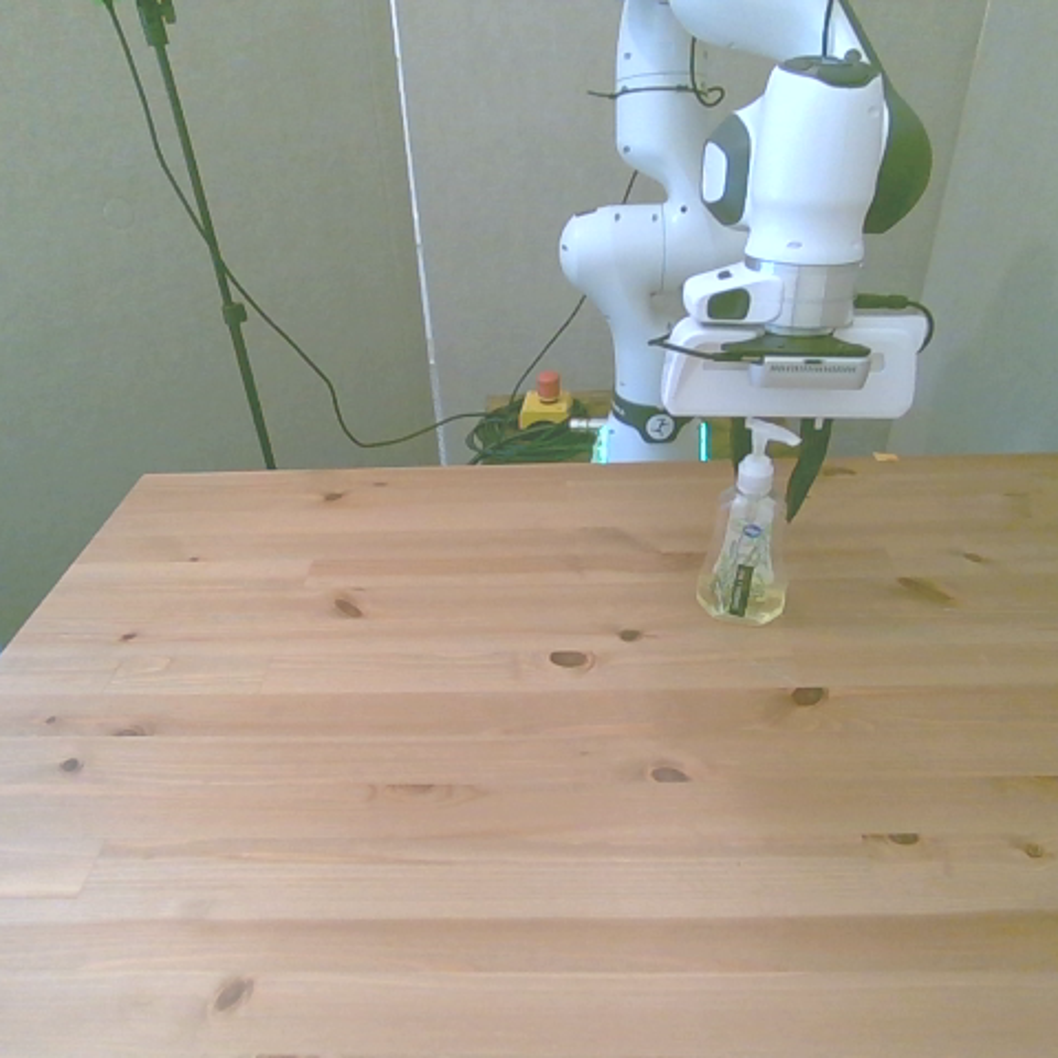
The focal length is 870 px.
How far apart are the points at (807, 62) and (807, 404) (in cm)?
24.2
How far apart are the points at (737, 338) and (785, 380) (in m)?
0.056
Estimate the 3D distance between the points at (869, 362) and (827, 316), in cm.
6.7
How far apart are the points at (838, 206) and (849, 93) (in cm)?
6.9
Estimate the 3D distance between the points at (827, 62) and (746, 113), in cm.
7.9
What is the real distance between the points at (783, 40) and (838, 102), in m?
0.249
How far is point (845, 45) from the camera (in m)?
0.728
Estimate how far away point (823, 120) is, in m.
0.579
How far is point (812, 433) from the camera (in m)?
0.712
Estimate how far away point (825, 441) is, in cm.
71.4
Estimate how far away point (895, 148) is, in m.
0.673
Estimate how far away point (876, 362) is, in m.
0.678
